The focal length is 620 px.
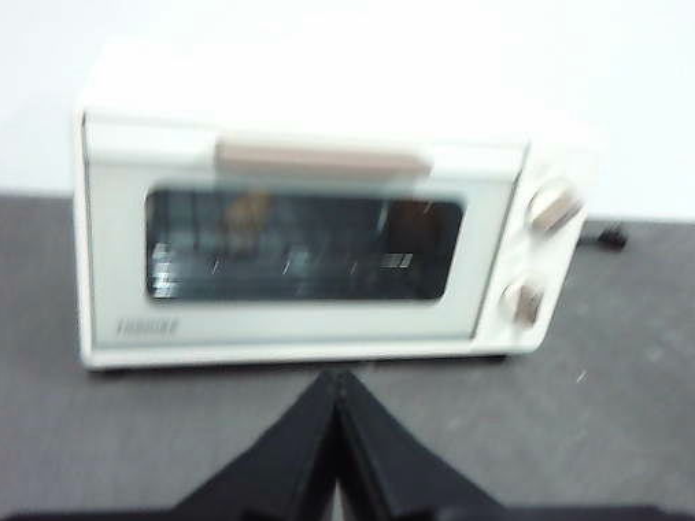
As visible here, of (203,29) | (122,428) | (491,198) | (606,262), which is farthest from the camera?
(606,262)

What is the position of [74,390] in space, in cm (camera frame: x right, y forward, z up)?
(-19.8, 45.0, -9.4)

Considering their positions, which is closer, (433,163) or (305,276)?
(433,163)

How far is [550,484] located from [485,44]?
0.563 meters

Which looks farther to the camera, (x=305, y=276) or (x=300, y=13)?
(x=300, y=13)

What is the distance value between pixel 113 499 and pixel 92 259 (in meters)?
0.149

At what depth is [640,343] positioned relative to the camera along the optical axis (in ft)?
2.057

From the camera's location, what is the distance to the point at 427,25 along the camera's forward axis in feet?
2.517

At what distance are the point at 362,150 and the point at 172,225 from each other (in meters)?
0.135

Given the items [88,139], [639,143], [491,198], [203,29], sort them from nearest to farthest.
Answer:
1. [88,139]
2. [491,198]
3. [203,29]
4. [639,143]

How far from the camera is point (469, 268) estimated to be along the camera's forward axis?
18.94 inches

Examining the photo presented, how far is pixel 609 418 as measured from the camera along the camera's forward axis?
1.668 feet

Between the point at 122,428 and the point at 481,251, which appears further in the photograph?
the point at 481,251

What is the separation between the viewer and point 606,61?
2.772 feet

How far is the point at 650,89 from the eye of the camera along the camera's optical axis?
881 millimetres

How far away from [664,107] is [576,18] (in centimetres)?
20.4

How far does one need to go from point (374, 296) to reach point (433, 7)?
44.1 cm

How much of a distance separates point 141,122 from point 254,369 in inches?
8.70

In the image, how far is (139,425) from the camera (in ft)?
1.397

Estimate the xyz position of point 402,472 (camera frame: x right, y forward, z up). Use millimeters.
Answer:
(8, 87, -30)

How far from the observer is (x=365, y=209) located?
44.2 cm

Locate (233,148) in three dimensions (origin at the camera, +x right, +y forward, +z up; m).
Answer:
(-0.069, 0.376, 0.068)

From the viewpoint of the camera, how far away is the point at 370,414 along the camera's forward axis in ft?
0.352
